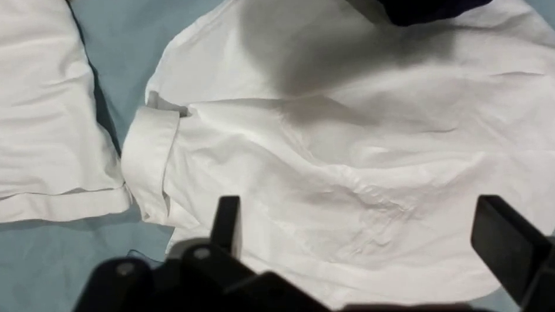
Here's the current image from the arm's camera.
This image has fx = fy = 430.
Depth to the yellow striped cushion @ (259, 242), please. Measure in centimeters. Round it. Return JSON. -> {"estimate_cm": null}
Find a white cloth. Give the pixel, then the depth in centimeters. Return JSON. -> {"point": [370, 133], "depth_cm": 35}
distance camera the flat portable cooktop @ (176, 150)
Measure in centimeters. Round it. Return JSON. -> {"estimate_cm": null}
At what distance from the camera does the surface at (332, 245) appear? Measure in centimeters. Round it. Return JSON. -> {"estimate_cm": 38}
Work out how far the surface at (547, 221) is from the camera's viewpoint. Measure in centimeters. Round it. Return JSON. -> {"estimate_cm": 38}
